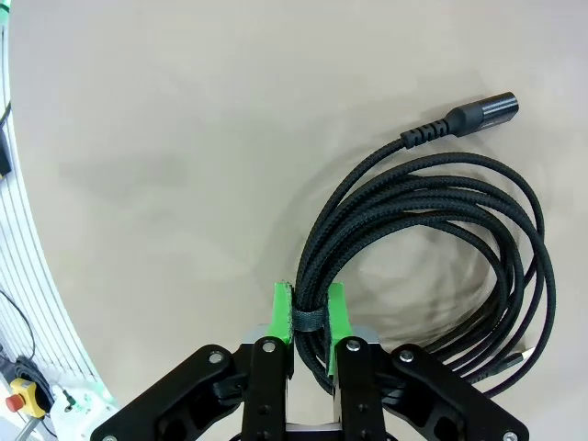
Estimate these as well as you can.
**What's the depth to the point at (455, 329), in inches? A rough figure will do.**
6

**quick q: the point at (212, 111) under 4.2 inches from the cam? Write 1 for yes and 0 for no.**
0

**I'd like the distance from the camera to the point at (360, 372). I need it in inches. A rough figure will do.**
4

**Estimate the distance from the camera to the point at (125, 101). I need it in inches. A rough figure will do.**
6

